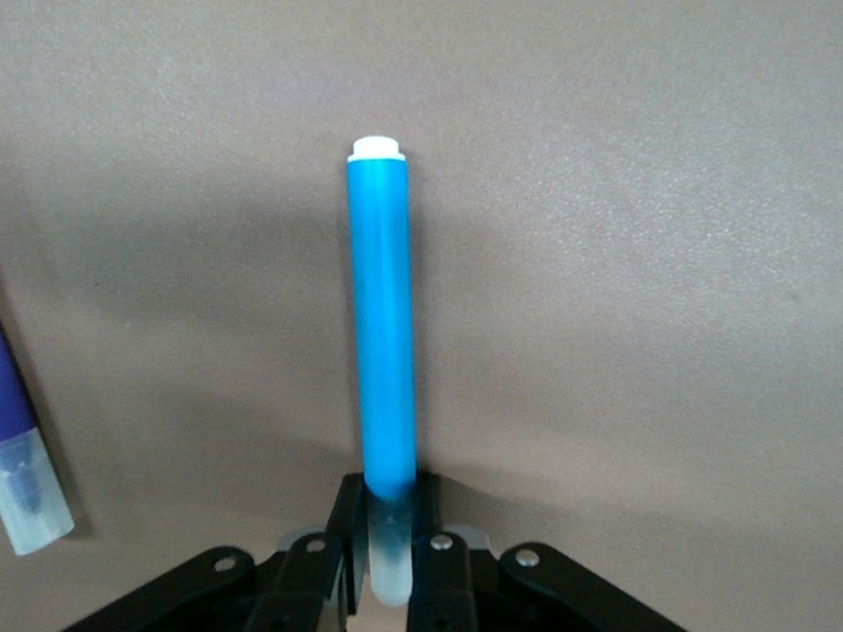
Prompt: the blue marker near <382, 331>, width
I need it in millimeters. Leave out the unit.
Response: 15

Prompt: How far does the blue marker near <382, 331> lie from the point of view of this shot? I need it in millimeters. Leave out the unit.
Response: 133

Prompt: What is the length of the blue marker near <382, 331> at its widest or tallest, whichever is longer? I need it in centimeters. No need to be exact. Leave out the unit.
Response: 10

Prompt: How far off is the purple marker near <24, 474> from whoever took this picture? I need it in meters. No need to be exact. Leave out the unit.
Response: 0.15

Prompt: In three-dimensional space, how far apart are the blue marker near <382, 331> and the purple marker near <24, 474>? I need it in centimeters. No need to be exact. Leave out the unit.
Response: 12

